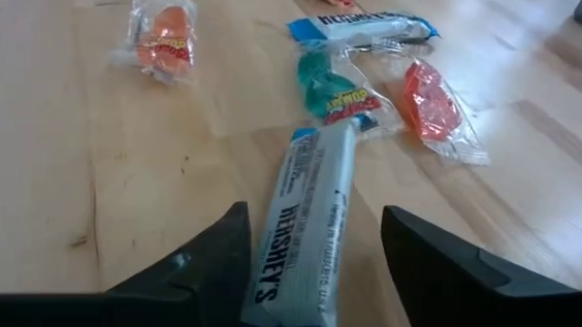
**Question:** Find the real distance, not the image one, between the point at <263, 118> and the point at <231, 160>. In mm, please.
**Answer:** 28 mm or so.

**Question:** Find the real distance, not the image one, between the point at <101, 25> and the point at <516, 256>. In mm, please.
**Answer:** 217 mm or so.

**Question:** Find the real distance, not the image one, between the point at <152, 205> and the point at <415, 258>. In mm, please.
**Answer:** 83 mm or so.

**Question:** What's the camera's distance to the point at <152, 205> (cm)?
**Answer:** Its depth is about 11.1 cm.

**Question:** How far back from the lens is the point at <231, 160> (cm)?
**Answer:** Maybe 12.9 cm.

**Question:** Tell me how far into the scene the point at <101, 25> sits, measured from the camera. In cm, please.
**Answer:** It's 17.7 cm away.

